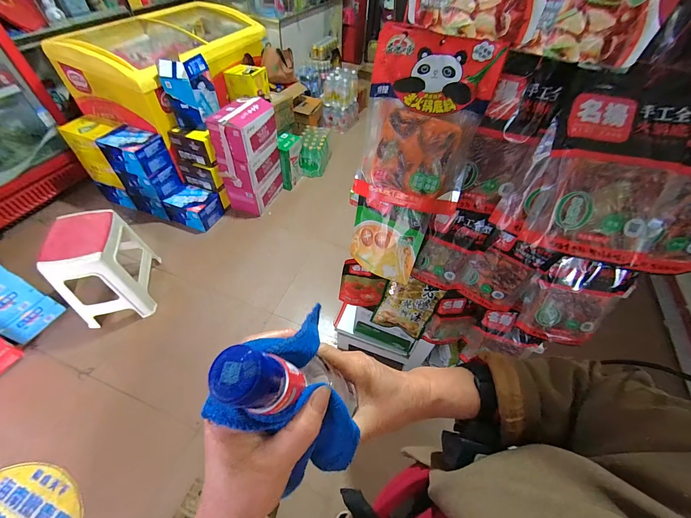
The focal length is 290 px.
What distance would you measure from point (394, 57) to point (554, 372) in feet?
1.56

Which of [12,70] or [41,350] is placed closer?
[41,350]

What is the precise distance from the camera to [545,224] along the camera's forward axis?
1.490 feet

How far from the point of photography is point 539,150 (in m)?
0.46

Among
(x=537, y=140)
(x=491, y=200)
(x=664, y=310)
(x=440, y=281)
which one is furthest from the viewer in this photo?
(x=664, y=310)

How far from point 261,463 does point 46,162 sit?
2.45 meters

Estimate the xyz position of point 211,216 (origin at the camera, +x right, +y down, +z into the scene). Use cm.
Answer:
(-85.4, -27.0, 186.5)

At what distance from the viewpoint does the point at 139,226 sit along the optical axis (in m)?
1.78

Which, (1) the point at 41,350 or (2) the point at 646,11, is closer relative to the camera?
(2) the point at 646,11

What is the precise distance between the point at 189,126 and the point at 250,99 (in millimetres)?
381

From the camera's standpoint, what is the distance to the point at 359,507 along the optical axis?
1.280 feet

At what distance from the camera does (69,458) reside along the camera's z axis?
1.13 meters

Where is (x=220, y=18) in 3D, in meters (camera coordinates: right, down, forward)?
(-0.895, -1.729, 2.104)

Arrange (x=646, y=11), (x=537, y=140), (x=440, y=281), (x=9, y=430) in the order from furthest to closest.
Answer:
(x=9, y=430), (x=440, y=281), (x=537, y=140), (x=646, y=11)

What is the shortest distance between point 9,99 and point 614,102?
2.81 meters

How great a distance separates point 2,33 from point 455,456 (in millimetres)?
2640

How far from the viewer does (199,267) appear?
1640 mm

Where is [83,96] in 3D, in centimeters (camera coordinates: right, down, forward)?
(-149.1, -92.5, 166.4)

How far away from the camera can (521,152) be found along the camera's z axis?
48.4 cm

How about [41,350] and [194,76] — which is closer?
[41,350]

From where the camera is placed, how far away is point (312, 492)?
0.98 meters

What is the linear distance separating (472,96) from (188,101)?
1.66m

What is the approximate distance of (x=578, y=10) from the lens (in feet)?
1.14
